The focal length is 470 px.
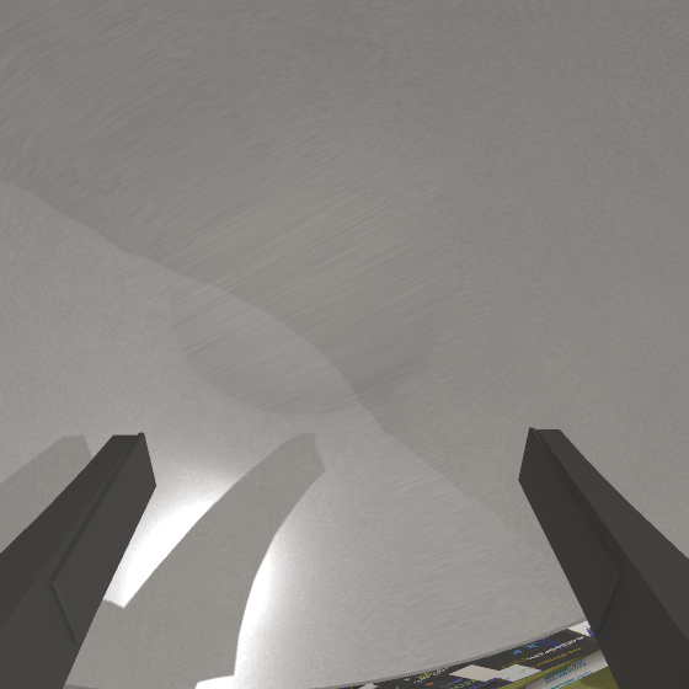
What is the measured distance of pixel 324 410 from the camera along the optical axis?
0.14m

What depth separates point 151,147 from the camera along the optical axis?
0.268 ft

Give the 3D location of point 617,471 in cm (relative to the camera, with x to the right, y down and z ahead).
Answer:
(6.7, 3.1, 11.5)

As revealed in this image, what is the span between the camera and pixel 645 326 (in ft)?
0.32

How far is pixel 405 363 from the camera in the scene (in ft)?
0.44

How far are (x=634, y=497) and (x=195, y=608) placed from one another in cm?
11.8

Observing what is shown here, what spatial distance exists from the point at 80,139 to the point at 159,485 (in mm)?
92

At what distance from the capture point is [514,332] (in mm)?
122

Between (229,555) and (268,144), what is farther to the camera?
(229,555)

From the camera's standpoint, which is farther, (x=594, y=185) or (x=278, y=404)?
(x=278, y=404)

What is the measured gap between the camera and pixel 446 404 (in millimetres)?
140

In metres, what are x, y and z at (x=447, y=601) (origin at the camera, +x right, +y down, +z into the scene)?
(0.030, 0.074, 0.136)

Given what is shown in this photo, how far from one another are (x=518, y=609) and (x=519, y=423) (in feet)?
0.16

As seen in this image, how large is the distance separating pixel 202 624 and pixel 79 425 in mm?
65

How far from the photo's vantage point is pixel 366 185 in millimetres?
99

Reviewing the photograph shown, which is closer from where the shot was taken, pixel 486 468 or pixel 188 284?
pixel 188 284

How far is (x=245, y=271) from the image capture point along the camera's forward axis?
0.359 ft
